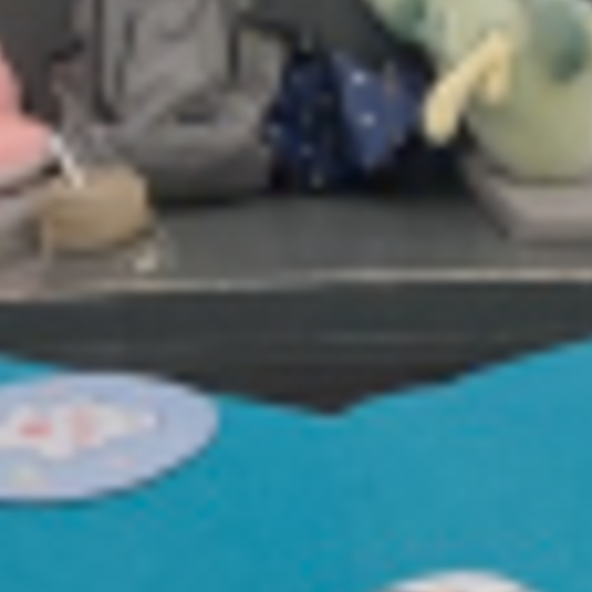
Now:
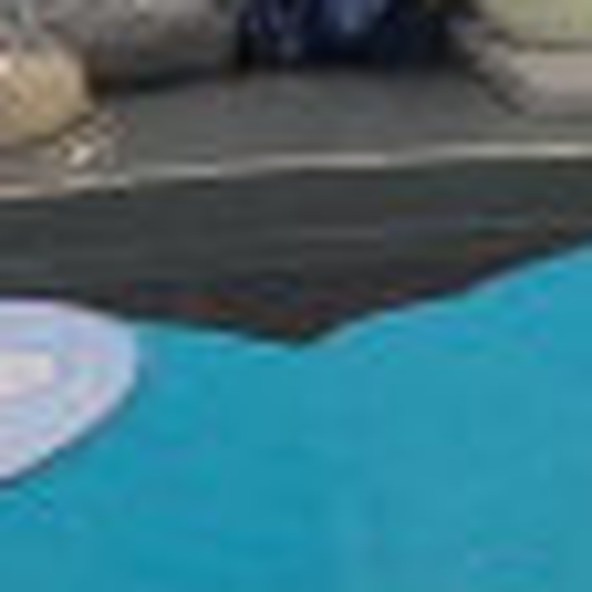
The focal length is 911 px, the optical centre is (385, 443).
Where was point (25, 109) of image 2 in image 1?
[98, 219]
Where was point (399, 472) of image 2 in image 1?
[398, 492]
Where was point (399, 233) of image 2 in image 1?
[407, 339]
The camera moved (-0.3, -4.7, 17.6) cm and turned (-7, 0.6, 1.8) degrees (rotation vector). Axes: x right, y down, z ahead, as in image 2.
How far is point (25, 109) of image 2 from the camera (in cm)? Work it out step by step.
In image 1: (98, 219)
Lens distortion: too large to triangulate
Depth by eye ≈ 82.8 cm
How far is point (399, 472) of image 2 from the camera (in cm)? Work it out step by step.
In image 1: (398, 492)
Lens distortion: small
Without the rotation = (398, 492) rotated by (7, -0.6, -1.8) degrees = (388, 380)
Shift in y = 380 − 472 = -92 px
Pixels from centre = 380 − 443 = -63 px
Depth = (focal length × move down − pixels from centre × move ahead) ÷ shift = (911 × (-4.7) − (-63) × 17.6) ÷ (-92) = (-4281.7 − (-1108.8)) ÷ (-92) = -3172.9 ÷ (-92) = 34.5 cm
